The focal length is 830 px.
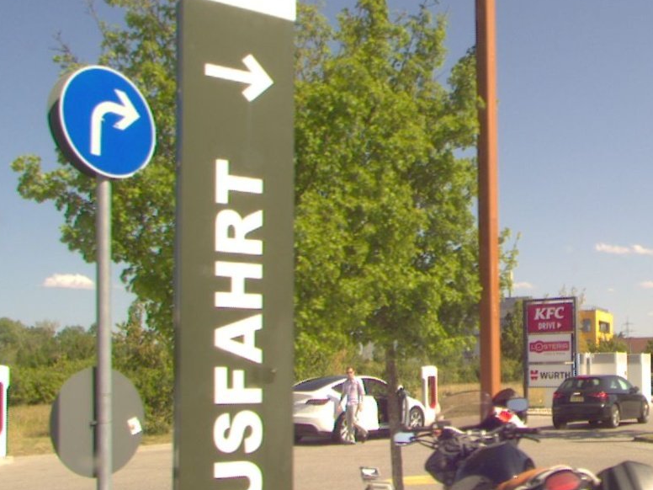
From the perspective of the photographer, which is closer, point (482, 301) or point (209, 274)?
point (209, 274)

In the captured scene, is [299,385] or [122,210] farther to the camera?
[122,210]

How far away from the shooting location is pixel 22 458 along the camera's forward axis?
17404 mm

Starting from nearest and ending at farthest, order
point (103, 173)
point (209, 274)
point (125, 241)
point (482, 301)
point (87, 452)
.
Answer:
point (209, 274)
point (103, 173)
point (125, 241)
point (482, 301)
point (87, 452)

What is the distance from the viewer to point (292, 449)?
3772mm

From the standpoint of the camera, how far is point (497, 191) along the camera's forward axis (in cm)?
715

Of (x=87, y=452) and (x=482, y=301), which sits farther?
(x=87, y=452)

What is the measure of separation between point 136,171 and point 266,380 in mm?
1918

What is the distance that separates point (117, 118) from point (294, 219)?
1.69 meters

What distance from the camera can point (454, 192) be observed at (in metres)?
8.06

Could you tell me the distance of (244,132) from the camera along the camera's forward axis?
388 centimetres

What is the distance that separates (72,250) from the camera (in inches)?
253

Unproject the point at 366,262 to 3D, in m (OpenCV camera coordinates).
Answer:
(0.28, 0.11, 5.72)

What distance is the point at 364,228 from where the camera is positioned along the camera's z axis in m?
6.35

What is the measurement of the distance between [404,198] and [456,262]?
133 centimetres

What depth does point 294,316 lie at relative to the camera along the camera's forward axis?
3873mm

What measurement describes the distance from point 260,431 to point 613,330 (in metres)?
65.6

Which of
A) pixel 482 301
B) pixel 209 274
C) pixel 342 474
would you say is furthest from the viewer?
pixel 342 474

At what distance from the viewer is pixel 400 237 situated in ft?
20.0

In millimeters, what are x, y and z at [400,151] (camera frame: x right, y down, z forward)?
(567, -674, 6358)

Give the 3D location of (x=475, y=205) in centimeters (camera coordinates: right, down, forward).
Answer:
(143, -38, 798)

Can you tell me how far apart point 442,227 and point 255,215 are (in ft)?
11.5

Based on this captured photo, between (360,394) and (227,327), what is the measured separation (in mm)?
16231
